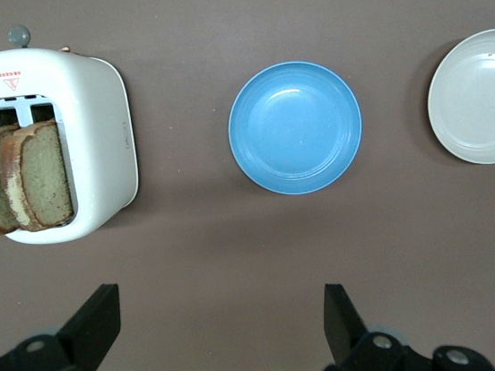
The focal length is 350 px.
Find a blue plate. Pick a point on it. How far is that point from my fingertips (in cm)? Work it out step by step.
Where the fingertips would meet: at (223, 291), depth ≈ 16.4 cm
Blue plate: at (294, 125), depth ≈ 53.3 cm
Ahead = object depth − fingertip depth = 53.3 − 16.4 = 36.9 cm
Right of the fingertips ≈ 8.6 cm
Down from the fingertips ≈ -11.6 cm
Straight-line distance = √(ahead² + right² + down²) = √(36.9² + 8.6² + (-11.6)²) = 39.6 cm
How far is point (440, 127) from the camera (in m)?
0.53
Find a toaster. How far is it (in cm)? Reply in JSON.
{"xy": [23, 86], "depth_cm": 37.0}
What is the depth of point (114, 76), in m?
0.49
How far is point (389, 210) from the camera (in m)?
0.56
